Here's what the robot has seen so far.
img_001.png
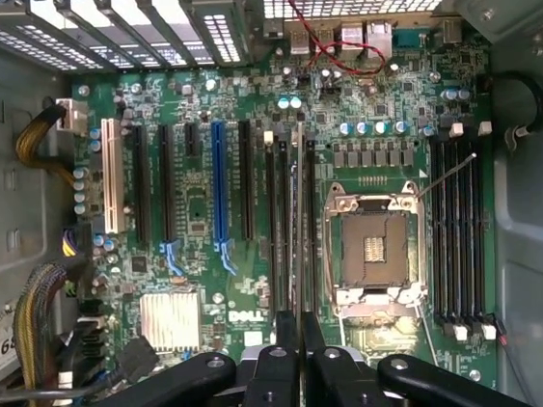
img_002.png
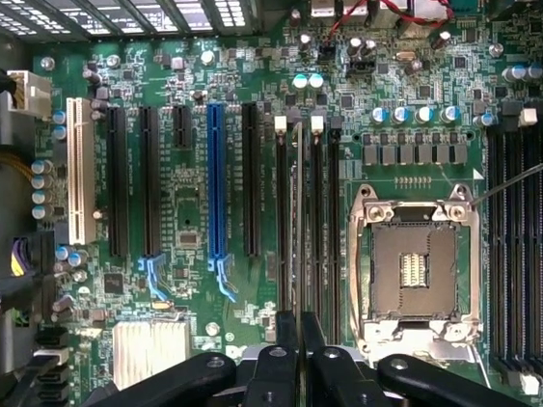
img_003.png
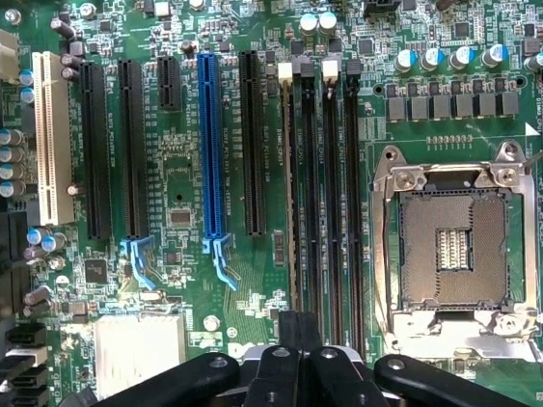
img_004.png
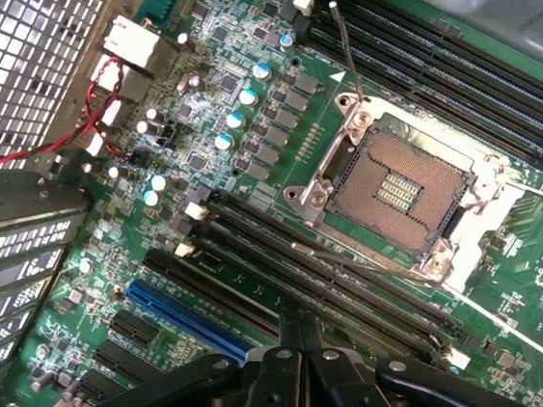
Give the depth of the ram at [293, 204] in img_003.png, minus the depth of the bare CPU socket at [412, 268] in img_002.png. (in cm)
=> -3.6 centimeters.
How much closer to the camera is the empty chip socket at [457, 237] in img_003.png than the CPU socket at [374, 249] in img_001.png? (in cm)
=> 10.6 centimeters.
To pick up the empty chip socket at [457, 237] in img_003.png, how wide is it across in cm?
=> Roughly 4.9 centimeters.
